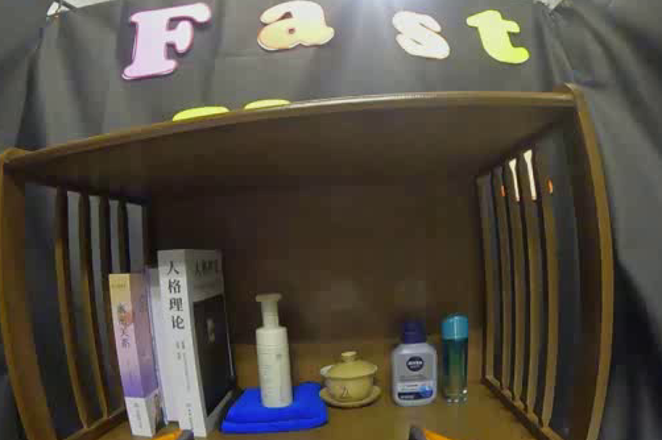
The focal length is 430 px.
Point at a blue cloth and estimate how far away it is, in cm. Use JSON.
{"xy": [249, 418], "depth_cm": 51.2}
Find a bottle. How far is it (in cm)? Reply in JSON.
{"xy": [413, 356], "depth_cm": 55.9}
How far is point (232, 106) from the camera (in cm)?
117.8
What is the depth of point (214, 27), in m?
1.192
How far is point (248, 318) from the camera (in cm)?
68.3
